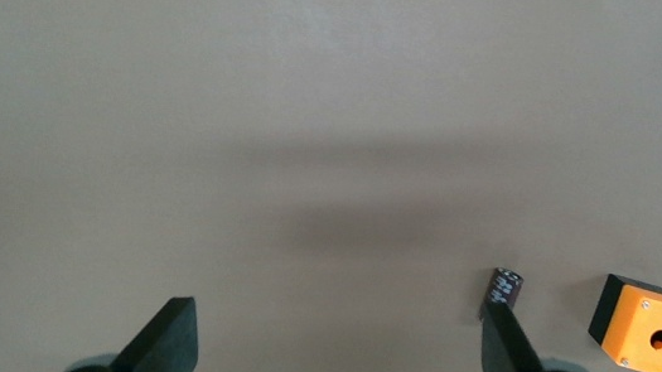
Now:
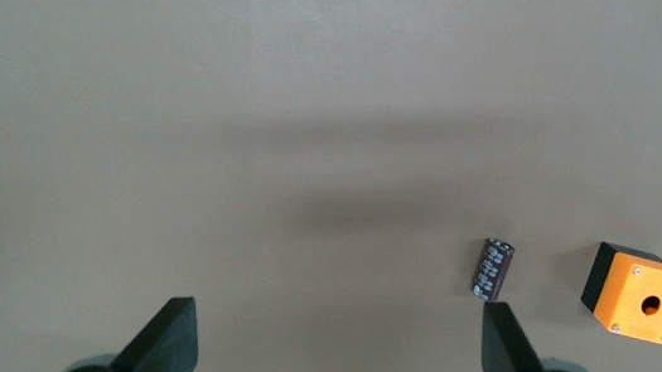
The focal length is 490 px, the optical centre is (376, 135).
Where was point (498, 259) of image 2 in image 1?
[507, 289]
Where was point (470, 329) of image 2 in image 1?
[477, 360]
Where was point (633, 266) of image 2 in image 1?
[642, 299]
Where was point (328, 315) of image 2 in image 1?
[335, 342]
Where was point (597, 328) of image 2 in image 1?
[605, 361]
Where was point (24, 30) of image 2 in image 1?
[47, 52]
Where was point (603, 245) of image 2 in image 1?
[611, 277]
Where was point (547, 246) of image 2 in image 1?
[555, 277]
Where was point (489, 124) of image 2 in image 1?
[500, 154]
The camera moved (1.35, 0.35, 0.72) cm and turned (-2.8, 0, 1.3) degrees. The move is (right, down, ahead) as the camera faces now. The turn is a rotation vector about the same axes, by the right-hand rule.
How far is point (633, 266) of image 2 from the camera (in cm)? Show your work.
Same point in image 1: (642, 299)
Lens distortion: small
Corrected for the turn = (642, 299) rotated by (2.8, 0, -1.3) degrees = (641, 267)
Parallax in x = 641 − 633 = 8 px, too small to triangulate
Estimated depth ≈ 50.7 cm
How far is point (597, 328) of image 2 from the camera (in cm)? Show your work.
Same point in image 1: (605, 361)
Lens distortion: small
Corrected for the turn = (605, 361) rotated by (2.8, 0, -1.3) degrees = (605, 327)
Parallax in x = 605 − 597 = 8 px, too small to triangulate
Estimated depth ≈ 57.9 cm
